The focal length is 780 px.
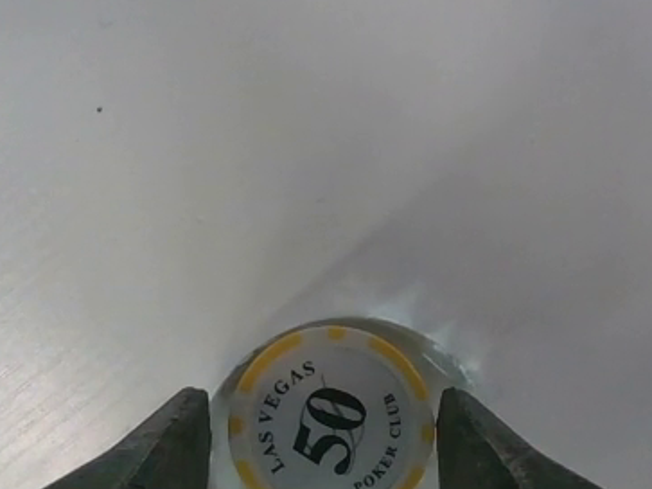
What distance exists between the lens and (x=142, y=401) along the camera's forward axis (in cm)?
16.0

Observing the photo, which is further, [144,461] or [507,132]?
[507,132]

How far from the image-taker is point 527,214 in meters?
0.164

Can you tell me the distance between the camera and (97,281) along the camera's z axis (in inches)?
6.37

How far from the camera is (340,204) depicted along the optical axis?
163mm

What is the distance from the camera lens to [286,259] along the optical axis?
0.162m

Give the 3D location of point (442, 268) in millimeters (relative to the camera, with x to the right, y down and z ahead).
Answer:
(24, 5, 163)

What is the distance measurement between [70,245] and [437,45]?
0.285 ft

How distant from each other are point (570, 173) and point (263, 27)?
0.071m

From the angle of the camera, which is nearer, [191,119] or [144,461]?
[144,461]

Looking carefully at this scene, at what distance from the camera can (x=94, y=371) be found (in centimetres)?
16.1

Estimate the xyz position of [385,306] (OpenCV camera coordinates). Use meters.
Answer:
(0.012, 0.013, 0.162)

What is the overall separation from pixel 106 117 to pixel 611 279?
111mm

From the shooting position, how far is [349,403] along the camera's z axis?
0.149 metres

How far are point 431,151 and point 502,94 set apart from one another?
0.75 inches

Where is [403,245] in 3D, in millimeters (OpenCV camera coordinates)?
(16, 0, 163)

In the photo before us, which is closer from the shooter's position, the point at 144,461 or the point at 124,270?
the point at 144,461

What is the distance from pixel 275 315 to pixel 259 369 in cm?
1.4

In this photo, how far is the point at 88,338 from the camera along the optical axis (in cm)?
16.1

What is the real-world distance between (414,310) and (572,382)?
3.7 cm

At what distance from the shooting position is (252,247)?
0.533 ft
